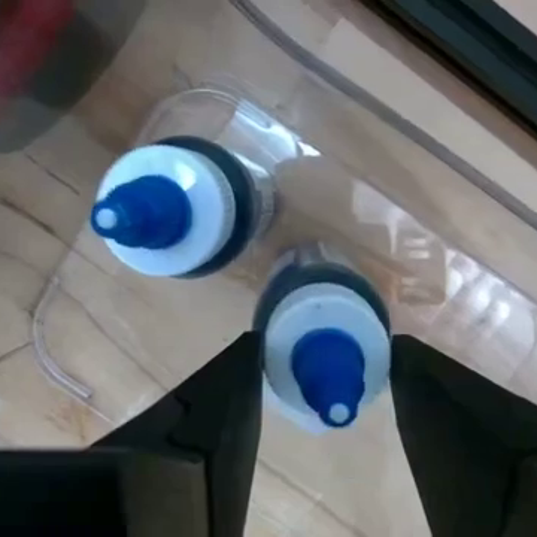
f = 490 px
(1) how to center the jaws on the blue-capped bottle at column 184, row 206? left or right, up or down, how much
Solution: Left by 0.030 m and up by 0.034 m
